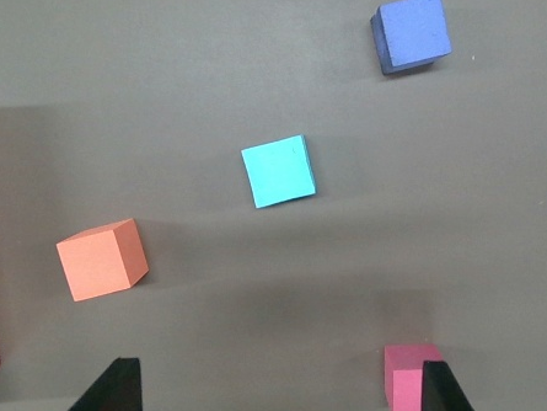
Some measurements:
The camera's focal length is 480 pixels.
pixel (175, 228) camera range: 547 mm
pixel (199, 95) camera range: 521 mm
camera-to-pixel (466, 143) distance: 509 mm
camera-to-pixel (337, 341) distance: 557 mm
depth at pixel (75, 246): 489 mm
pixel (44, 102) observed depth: 534 mm
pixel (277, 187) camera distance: 470 mm
